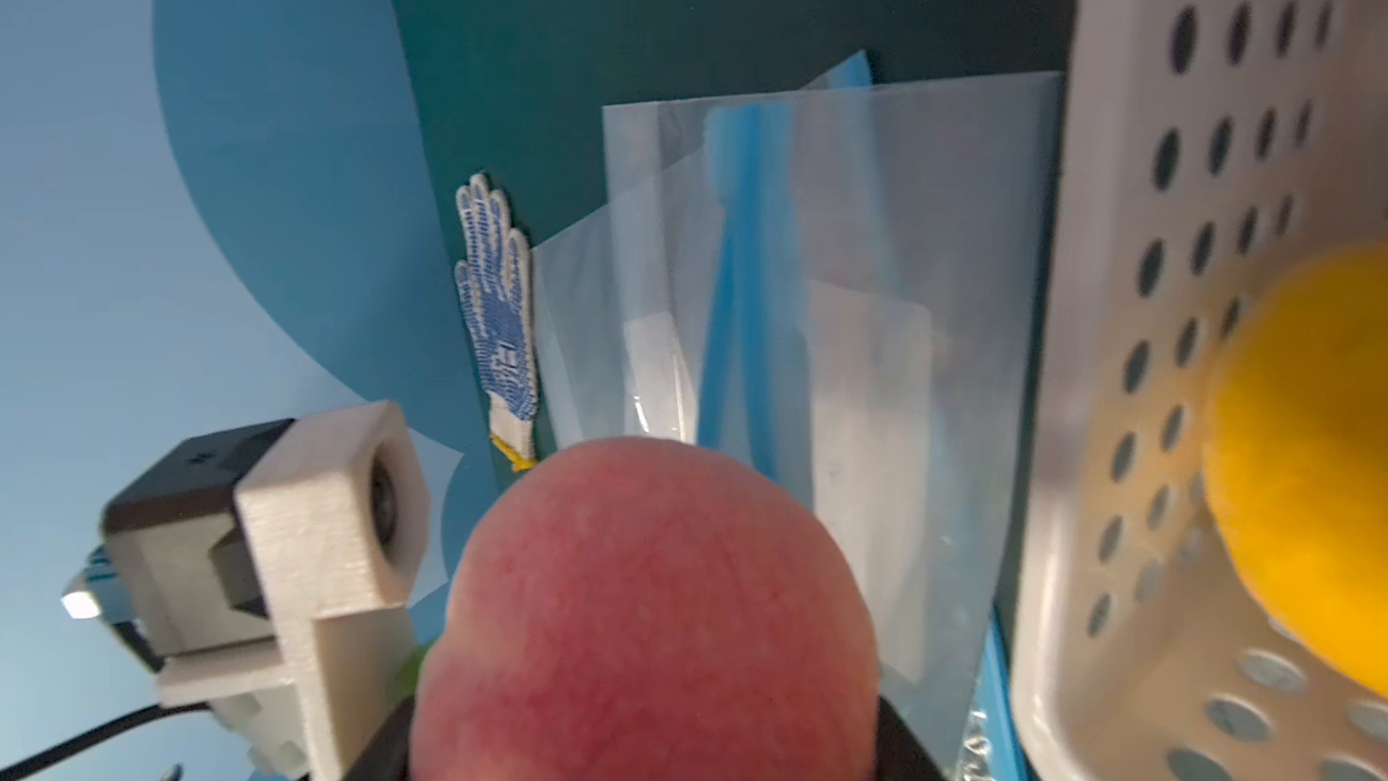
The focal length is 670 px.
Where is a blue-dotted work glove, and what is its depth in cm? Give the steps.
Location: (492, 270)
Endpoints: (489, 186), (501, 451)
Apparent size = √((501 - 489)² + (451 - 186)²) = 265 px
Actual size ≈ 22.7 cm
Depth = focal length · actual size / apparent size = 670 · 22.7 / 265 = 57.4 cm
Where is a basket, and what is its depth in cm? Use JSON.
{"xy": [1317, 60], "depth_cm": 10.9}
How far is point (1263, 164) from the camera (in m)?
0.106
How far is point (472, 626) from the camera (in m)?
0.078
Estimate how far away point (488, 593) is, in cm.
7.9
